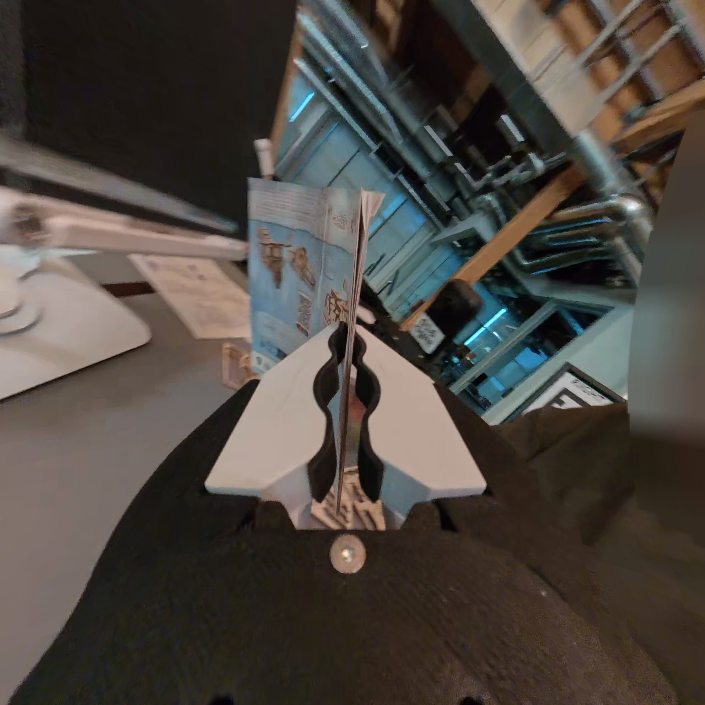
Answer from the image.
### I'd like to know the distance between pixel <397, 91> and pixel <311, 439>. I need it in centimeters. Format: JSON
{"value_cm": 528.9}

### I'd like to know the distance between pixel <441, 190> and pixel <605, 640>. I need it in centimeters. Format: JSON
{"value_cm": 581.7}

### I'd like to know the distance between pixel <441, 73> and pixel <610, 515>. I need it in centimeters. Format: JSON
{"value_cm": 503.4}

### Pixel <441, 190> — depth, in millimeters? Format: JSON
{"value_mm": 4951}

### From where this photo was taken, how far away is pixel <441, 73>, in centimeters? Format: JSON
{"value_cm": 370.5}

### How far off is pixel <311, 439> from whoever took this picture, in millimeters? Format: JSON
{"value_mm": 75}

